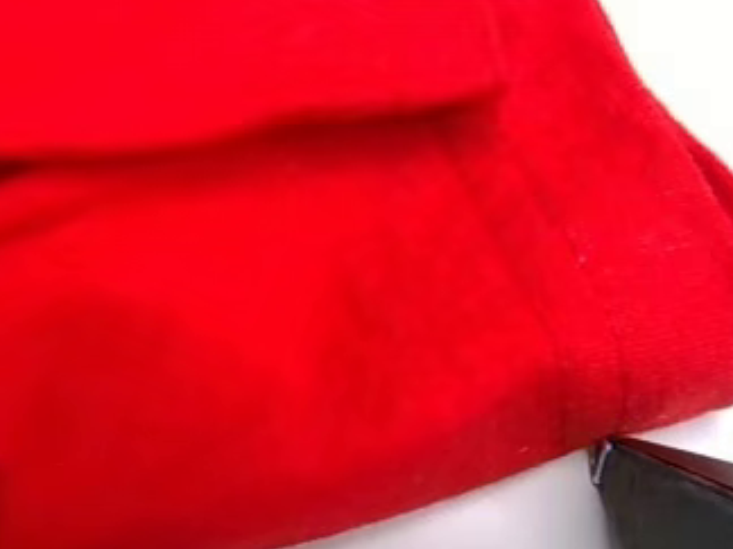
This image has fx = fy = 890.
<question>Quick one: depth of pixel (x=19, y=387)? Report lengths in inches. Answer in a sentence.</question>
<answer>The range from the camera to pixel (x=19, y=387) is 3.8 in.</answer>
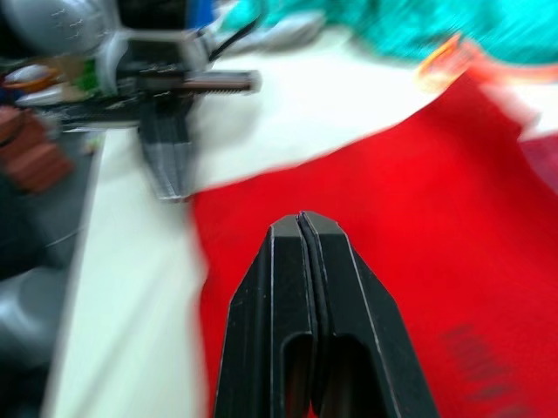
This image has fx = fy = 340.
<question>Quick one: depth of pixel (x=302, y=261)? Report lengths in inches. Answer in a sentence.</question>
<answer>The range from the camera to pixel (x=302, y=261) is 2.7 in.</answer>
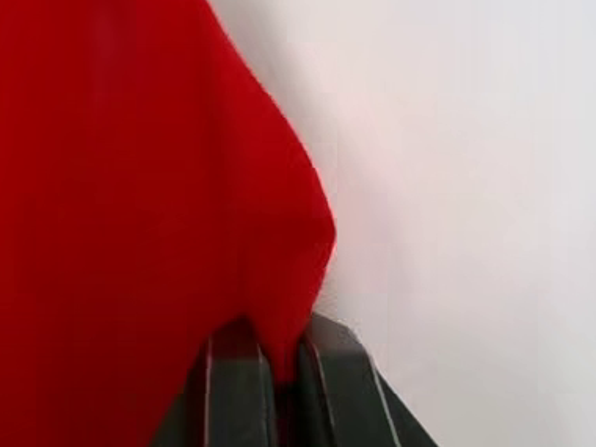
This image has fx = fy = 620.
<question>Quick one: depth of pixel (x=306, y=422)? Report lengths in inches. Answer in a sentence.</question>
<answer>The range from the camera to pixel (x=306, y=422) is 2.7 in.</answer>
